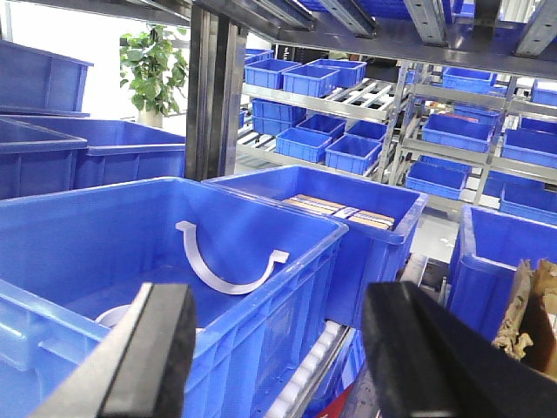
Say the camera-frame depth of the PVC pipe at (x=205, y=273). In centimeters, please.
70.7 centimeters.
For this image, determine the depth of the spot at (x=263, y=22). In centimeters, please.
91.9 centimeters.
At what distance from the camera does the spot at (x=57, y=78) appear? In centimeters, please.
125.1 centimeters.
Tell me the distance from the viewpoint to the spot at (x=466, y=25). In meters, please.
0.857 meters.
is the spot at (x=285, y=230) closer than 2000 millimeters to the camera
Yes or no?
Yes.
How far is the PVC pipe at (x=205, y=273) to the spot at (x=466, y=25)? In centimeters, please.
69.5 centimeters.
